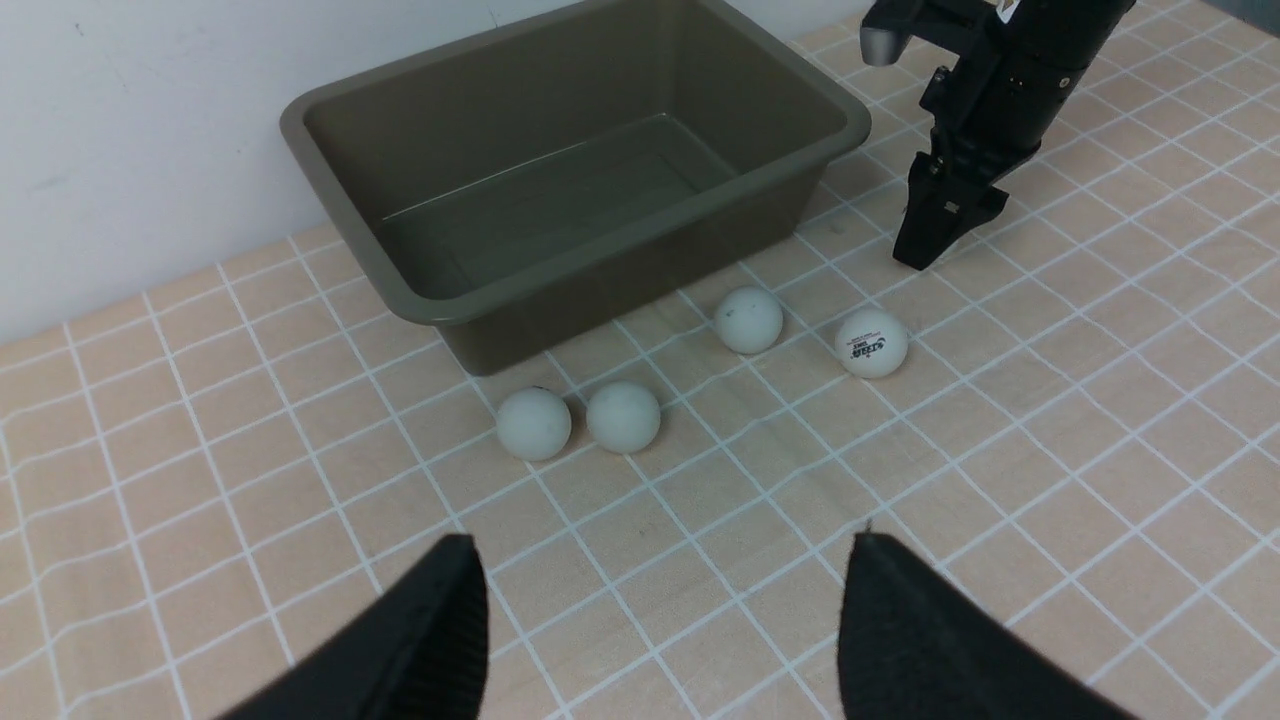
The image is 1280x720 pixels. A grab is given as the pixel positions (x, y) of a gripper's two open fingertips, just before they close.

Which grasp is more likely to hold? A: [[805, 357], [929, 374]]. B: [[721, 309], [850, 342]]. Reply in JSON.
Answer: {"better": "A", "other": "finger_hits_object"}

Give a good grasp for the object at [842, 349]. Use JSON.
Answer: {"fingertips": [[815, 348], [920, 373]]}

